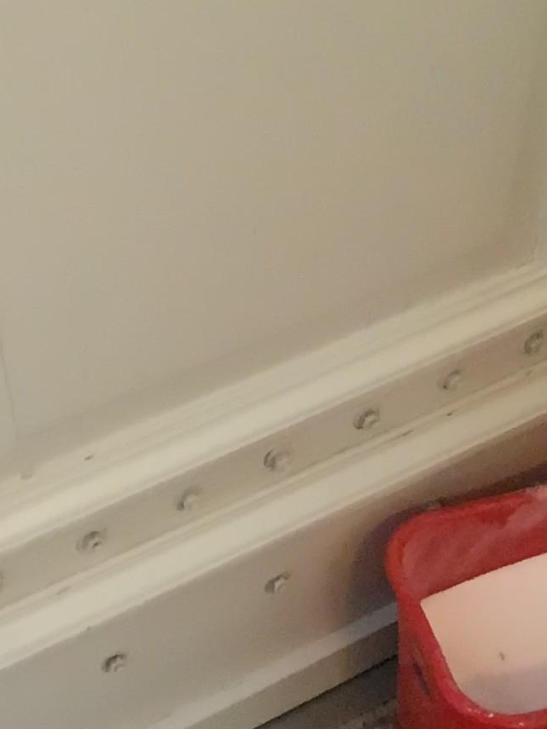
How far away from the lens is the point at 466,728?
1139 millimetres

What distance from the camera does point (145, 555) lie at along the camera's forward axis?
43.8 inches

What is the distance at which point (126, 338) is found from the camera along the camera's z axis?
0.97 m

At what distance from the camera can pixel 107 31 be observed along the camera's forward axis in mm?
805

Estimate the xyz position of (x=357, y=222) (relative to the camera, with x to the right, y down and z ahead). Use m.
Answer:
(0.06, -0.10, 1.03)

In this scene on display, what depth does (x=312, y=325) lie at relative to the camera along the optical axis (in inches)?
42.3

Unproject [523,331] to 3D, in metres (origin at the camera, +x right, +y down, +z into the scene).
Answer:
(0.22, -0.03, 1.23)

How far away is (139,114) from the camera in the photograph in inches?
33.6

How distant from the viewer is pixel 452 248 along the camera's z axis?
3.65 feet

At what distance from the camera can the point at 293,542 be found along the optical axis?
122cm

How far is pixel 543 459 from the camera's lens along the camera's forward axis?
4.48 feet
